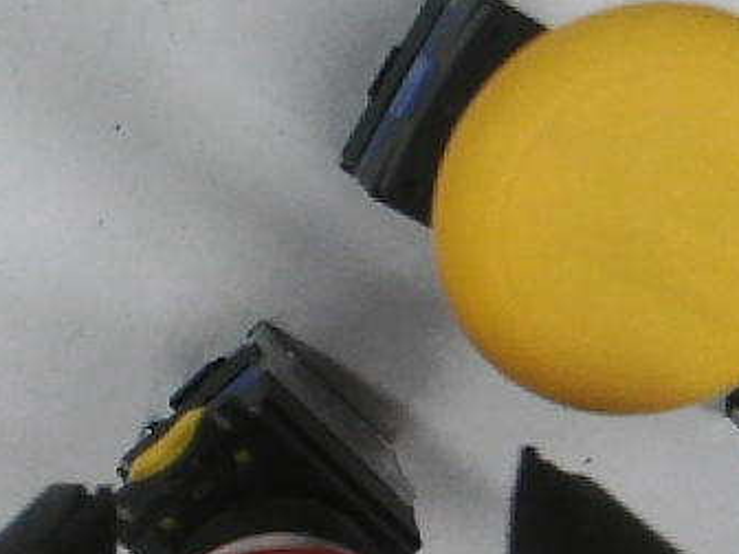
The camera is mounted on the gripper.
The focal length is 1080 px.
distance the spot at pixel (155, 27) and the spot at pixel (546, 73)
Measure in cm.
About 8.3 centimeters.
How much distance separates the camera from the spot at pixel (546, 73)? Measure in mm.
About 96 millimeters.
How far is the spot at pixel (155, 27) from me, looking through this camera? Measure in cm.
About 16.1 centimeters.
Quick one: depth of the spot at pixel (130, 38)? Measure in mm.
About 161 millimeters.
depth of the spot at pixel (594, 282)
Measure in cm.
About 9.9 centimeters.
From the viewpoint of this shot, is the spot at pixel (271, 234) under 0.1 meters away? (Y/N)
N.
